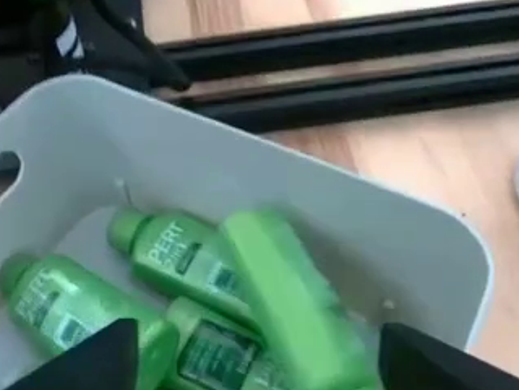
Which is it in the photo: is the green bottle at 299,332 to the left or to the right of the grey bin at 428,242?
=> left
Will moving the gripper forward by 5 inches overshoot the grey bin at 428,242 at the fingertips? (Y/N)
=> Y
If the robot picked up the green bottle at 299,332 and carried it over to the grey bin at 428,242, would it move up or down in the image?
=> up
